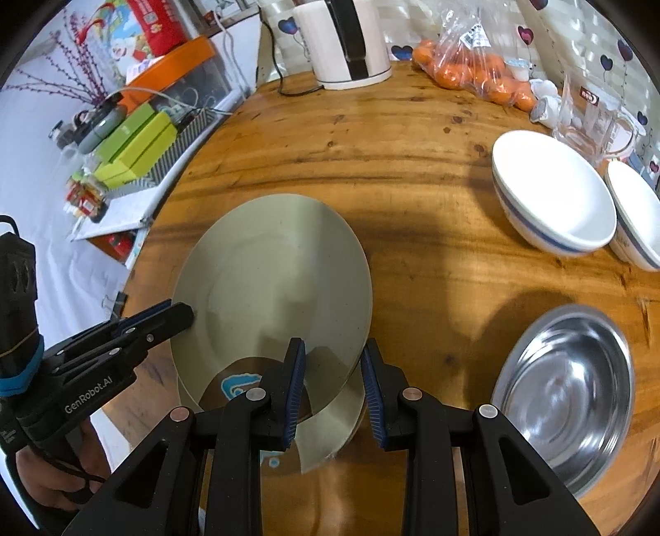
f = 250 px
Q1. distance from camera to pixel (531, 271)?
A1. Close to 0.150 metres.

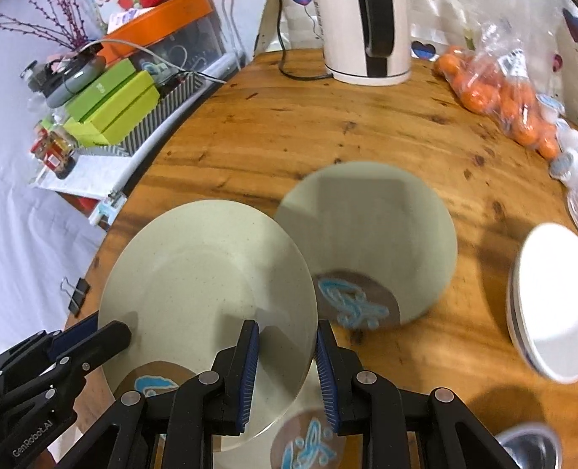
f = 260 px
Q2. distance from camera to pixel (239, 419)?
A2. Close to 0.059 metres.

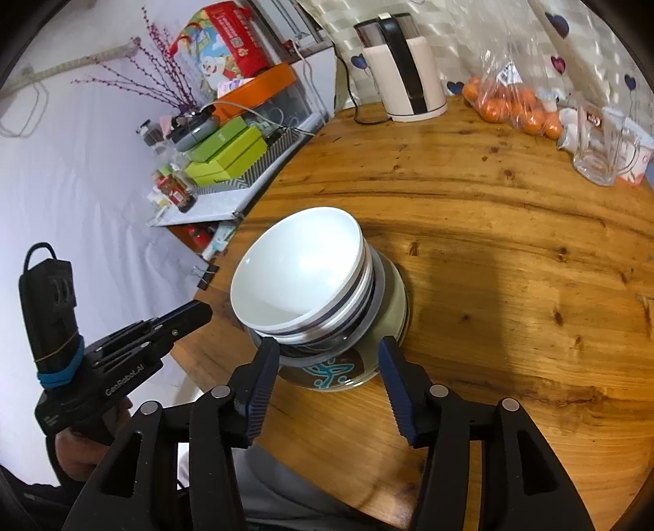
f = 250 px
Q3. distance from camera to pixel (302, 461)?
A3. Close to 0.185 metres.

